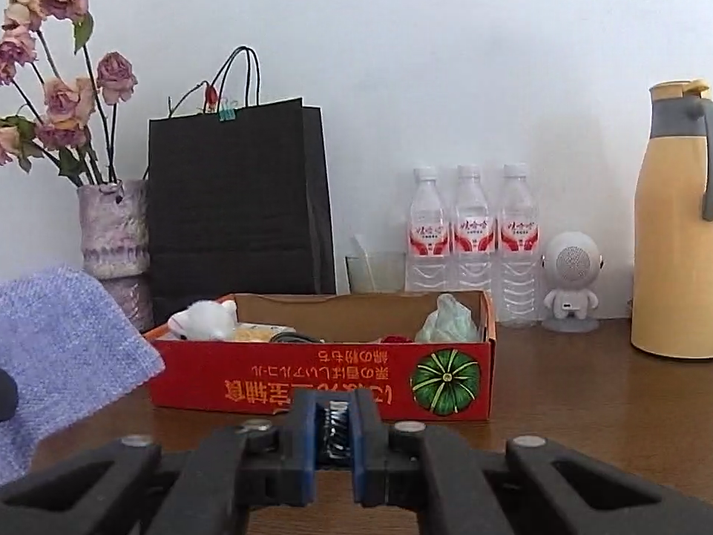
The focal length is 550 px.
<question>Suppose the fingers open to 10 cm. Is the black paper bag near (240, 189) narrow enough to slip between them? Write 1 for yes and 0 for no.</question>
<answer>0</answer>
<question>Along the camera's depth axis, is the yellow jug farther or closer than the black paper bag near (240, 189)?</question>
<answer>Closer.</answer>
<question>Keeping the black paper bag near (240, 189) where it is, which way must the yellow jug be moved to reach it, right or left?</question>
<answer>Left.</answer>
